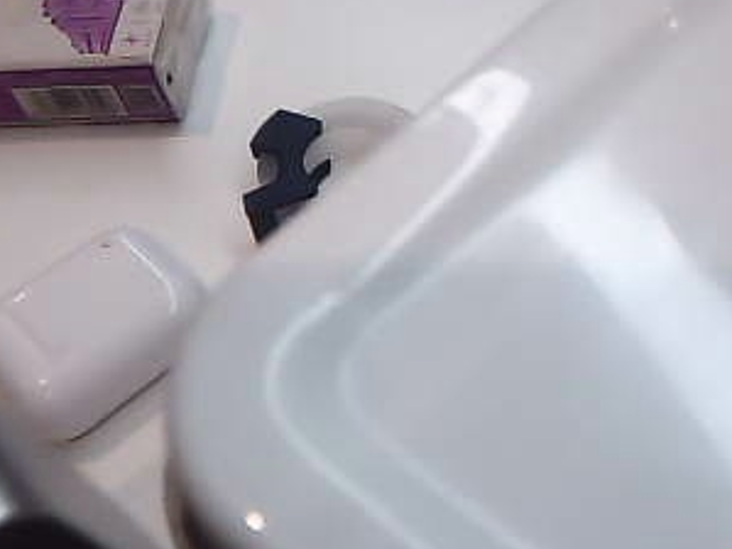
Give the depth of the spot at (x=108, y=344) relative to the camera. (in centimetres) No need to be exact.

27 cm

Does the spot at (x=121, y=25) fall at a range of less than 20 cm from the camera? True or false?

false

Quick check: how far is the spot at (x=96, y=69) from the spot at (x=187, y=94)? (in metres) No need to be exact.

0.03 m

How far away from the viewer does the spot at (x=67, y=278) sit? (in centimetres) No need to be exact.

29 cm

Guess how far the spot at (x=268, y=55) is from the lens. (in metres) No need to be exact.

0.36 m

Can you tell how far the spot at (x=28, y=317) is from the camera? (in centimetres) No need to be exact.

28 cm

